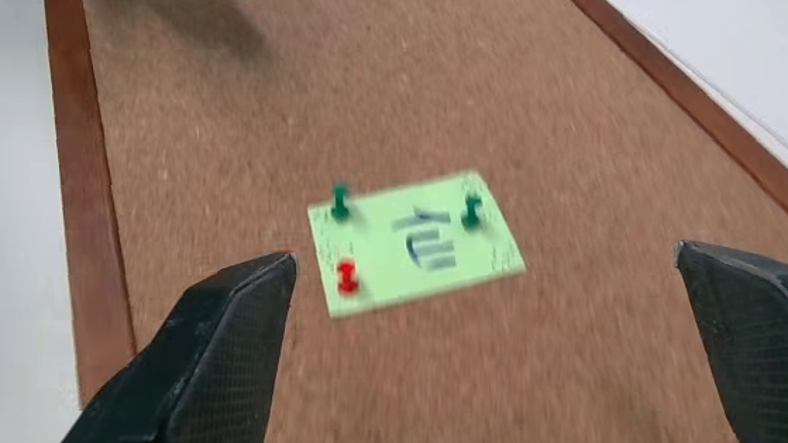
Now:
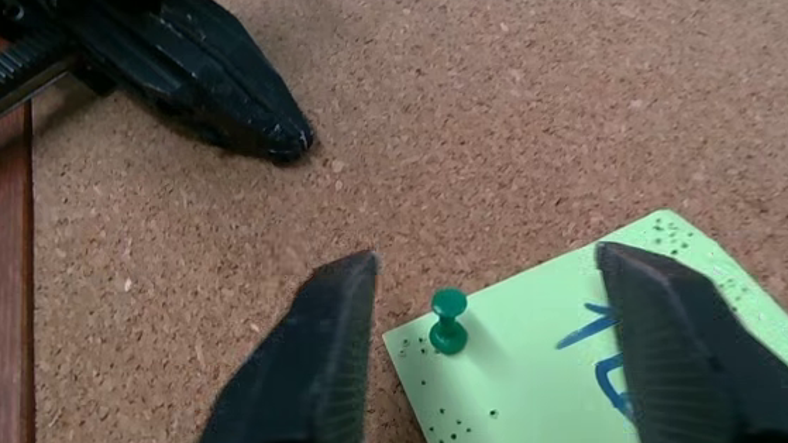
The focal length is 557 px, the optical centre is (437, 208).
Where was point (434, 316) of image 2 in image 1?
[334, 200]
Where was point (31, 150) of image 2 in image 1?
[98, 92]
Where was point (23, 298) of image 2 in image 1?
[106, 176]
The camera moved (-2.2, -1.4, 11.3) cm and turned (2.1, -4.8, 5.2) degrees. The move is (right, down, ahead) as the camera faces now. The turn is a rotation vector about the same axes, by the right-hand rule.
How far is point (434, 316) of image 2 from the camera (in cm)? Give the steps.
Same point in image 1: (334, 200)
Lens distortion: small
With the camera's turn undone = (334, 200) rotated by (-2.1, 4.8, -5.2) degrees = (382, 228)
Shift in y = 228 − 316 = -88 px
Pixels from centre = 228 − 208 = 20 px
Depth = (focal length × move down − pixels from centre × move ahead) ÷ shift = (557 × (-1.4) − 20 × 11.3) ÷ (-88) = (-779.8 − 226) ÷ (-88) = -1005.8 ÷ (-88) = 11.4 cm
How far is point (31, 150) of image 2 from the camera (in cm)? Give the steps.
Same point in image 1: (98, 92)
Lens distortion: small
With the camera's turn undone = (98, 92) rotated by (-2.1, 4.8, -5.2) degrees = (153, 145)
Shift in x = 153 − 31 = 122 px
Pixels from centre = 153 − 437 = -284 px
Depth = (focal length × move right − pixels from centre × move ahead) ÷ shift = (557 × (-2.2) − (-284) × 11.3) ÷ 122 = (-1225.4 − (-3209.2)) ÷ 122 = 1983.8 ÷ 122 = 16.3 cm
